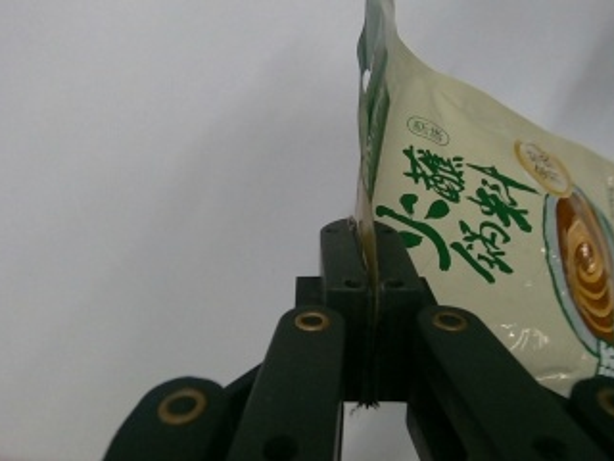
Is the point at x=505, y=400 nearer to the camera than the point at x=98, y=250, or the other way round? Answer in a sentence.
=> Of the two, the point at x=98, y=250 and the point at x=505, y=400, the one nearest the camera is the point at x=505, y=400.
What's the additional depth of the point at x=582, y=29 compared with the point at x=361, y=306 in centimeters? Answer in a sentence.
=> Relative to the camera, the point at x=582, y=29 is deeper than the point at x=361, y=306 by 14.8 centimetres.
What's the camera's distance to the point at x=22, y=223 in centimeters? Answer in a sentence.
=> The camera is separated from the point at x=22, y=223 by 20.4 centimetres.
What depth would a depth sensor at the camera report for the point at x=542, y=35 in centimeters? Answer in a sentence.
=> In this image, the depth of the point at x=542, y=35 is roughly 22.8 centimetres.
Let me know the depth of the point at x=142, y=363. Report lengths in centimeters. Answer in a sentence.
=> Along the camera's viewing axis, the point at x=142, y=363 is 17.2 centimetres out.
